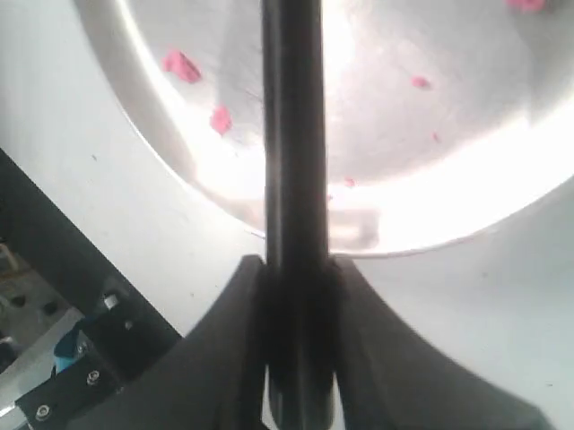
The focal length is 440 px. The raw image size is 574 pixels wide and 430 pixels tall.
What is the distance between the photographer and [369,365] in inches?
2.89

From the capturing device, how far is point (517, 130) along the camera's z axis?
15.1 cm

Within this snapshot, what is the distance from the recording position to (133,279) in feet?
1.07

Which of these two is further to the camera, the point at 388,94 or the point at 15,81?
the point at 15,81

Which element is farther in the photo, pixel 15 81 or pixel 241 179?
pixel 15 81

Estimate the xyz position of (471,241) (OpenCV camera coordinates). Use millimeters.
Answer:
(73, 18, 174)

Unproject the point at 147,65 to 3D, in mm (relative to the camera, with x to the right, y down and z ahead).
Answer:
(-76, -71, 244)

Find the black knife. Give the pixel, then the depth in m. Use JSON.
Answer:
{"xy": [293, 134], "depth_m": 0.110}

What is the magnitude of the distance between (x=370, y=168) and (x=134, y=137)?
17.0 centimetres

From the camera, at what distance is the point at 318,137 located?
0.11m

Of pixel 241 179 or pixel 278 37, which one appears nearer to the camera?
pixel 278 37

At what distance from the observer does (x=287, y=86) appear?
110mm

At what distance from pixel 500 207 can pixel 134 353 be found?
322mm

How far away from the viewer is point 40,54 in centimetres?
33.3

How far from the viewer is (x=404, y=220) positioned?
18.0 centimetres

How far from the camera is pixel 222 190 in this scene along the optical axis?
23.0 cm

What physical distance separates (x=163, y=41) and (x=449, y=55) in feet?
0.49

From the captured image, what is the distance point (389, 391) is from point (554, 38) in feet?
0.41

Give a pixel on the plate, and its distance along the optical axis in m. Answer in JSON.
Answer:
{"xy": [448, 161], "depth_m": 0.169}
